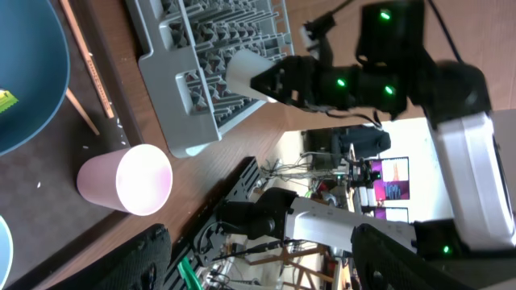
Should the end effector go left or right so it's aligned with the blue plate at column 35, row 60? left
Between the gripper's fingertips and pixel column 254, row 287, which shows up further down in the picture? Pixel column 254, row 287 is further down in the picture.
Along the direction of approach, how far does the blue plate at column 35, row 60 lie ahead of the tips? About 7.4 in along the axis.
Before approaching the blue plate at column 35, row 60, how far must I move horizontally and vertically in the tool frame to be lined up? It's 8.5 in left and 1.4 in up in the gripper's frame.
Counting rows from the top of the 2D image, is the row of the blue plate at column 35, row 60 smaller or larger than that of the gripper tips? The row number is smaller for the blue plate at column 35, row 60.
